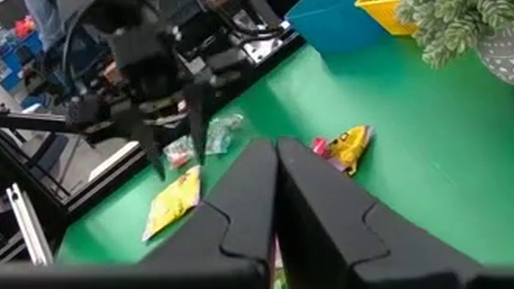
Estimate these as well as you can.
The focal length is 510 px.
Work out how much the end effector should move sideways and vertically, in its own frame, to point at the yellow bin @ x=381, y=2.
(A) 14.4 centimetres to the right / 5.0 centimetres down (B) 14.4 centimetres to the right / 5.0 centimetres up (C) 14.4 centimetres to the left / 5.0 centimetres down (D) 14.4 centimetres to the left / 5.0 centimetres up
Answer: A
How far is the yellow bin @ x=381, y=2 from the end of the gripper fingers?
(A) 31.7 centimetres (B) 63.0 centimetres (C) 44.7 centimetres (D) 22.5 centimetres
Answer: C
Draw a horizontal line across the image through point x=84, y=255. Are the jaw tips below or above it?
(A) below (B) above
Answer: B
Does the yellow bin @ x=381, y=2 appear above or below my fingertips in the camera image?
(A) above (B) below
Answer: A
